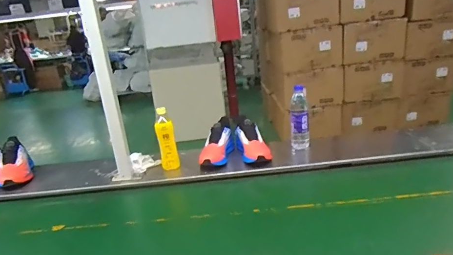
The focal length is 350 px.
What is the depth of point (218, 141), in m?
1.19
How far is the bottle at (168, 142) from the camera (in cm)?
118.9
